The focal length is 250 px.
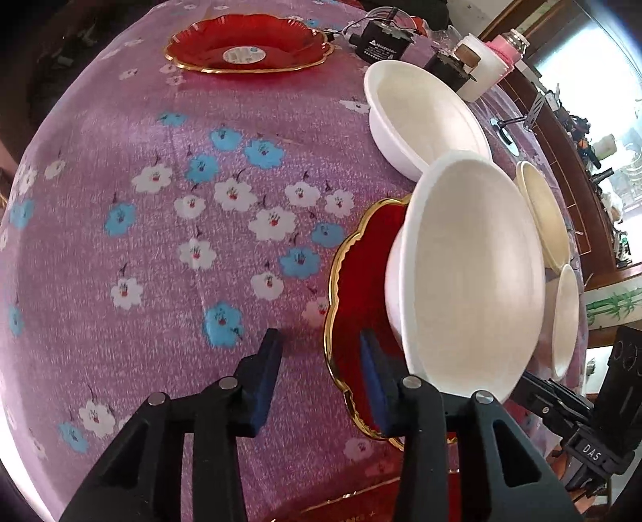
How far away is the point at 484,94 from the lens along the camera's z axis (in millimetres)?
330

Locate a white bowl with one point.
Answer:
[474,277]

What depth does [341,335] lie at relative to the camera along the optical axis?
12.1cm

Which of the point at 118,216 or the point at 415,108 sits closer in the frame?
the point at 118,216

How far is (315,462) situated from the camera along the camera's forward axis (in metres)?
0.11

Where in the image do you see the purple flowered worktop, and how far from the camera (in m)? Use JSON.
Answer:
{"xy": [160, 241], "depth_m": 0.117}

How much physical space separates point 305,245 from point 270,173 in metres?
0.05

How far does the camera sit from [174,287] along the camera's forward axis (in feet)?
0.38

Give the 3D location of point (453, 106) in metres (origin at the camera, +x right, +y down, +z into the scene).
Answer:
(0.129, -0.159, 0.174)

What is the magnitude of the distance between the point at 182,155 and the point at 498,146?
40.6 cm

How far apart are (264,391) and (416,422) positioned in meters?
0.05

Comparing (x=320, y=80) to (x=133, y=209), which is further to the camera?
(x=320, y=80)

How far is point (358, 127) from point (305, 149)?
0.06 metres

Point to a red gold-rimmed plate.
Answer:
(360, 289)

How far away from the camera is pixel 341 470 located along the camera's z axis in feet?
0.38

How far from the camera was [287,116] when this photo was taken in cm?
15.9

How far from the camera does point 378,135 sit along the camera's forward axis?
0.16m

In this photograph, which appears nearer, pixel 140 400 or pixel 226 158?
pixel 140 400

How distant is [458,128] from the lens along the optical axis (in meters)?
0.18

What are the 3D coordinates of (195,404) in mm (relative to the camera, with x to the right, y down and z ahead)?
(-41, 45, 65)
